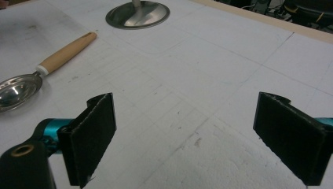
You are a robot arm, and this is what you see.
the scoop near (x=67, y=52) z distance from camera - 27.4 centimeters
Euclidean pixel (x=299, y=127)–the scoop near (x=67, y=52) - 30.7 centimeters
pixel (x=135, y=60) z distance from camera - 27.3 centimeters
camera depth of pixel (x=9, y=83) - 23.9 centimeters
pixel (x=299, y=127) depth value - 6.7 centimeters
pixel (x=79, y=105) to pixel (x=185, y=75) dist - 14.5 centimeters
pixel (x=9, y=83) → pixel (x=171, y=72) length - 23.0 centimeters
